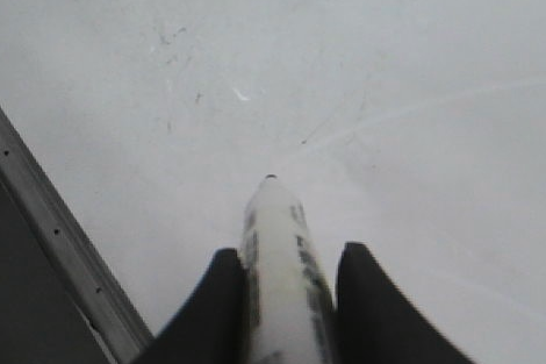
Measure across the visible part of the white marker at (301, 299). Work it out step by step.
Real size ≈ 1.3 cm
Opposite edges: (249, 300), (330, 299)
Apparent size = √((330 − 249)² + (300 − 299)²) = 81 px
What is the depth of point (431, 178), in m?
0.22
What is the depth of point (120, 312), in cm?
26.5
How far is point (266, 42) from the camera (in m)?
0.26
